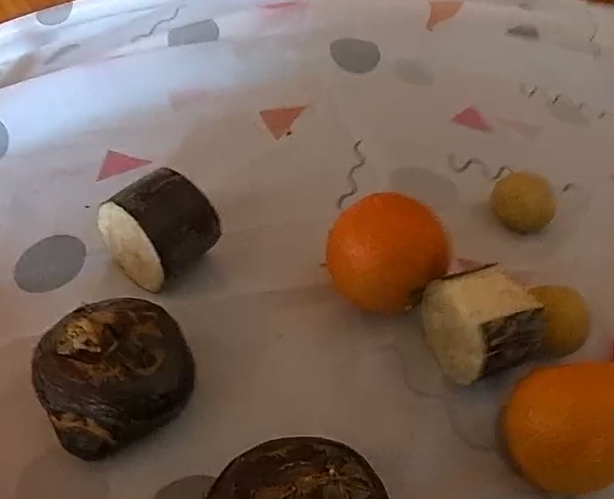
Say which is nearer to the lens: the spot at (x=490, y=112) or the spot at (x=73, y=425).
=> The spot at (x=73, y=425)
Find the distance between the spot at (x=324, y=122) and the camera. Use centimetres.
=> 25.0 cm
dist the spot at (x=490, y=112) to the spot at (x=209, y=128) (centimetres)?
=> 15.5 cm
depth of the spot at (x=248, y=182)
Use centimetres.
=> 21.3 cm
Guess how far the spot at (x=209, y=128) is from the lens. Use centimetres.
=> 24.4 cm
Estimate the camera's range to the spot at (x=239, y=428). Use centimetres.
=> 13.3 cm
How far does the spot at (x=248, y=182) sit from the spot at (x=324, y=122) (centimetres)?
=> 6.2 cm
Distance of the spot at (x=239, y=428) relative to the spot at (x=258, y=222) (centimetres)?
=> 8.6 cm
